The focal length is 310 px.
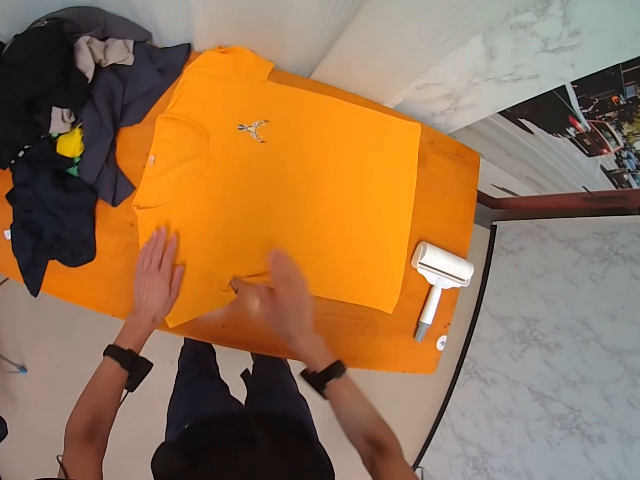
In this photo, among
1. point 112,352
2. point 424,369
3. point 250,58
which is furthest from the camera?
point 424,369

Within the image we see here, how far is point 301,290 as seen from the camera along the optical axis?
0.512 metres

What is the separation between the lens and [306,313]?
0.509 m

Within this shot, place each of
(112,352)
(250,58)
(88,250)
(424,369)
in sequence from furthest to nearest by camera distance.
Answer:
(424,369) > (250,58) > (88,250) > (112,352)

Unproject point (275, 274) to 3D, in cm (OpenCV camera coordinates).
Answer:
(-7.3, 5.7, 51.2)

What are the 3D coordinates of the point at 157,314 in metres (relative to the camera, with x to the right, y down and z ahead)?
(-0.277, 0.129, 0.475)

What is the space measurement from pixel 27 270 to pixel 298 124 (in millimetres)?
648

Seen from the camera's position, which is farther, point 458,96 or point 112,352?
point 458,96

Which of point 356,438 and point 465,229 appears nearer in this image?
point 356,438

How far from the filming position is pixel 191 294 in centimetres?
55.1

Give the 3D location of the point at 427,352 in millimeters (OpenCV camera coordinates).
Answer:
(273, 274, 710)

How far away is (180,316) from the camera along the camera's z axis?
1.808ft

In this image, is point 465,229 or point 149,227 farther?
point 465,229

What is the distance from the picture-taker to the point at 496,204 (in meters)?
1.451

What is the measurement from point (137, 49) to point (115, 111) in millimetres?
151

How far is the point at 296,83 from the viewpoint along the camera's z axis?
0.612 m

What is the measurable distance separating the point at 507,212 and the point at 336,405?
4.893 feet

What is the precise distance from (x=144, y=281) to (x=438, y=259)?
1.964 feet

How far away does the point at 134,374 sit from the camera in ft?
1.357

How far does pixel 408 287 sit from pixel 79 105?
0.763 metres

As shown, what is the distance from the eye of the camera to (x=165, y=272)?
486mm

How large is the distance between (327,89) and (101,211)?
1.776ft

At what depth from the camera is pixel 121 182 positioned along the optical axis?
1.678 feet
